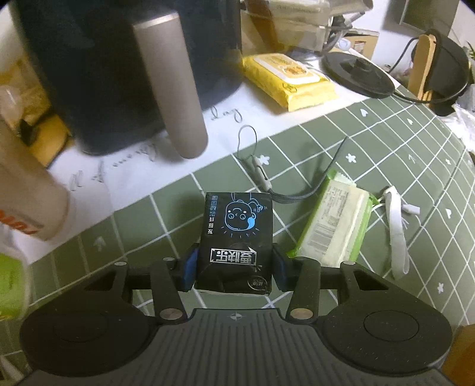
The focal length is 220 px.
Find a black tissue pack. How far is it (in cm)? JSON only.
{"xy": [234, 259], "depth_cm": 13.1}
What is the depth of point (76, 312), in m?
0.050
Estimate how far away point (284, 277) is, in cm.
10.0
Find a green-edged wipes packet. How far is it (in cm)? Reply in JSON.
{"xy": [332, 236], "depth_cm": 16.6}
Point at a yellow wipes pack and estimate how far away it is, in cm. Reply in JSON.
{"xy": [297, 86], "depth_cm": 24.1}
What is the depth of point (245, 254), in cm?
13.2
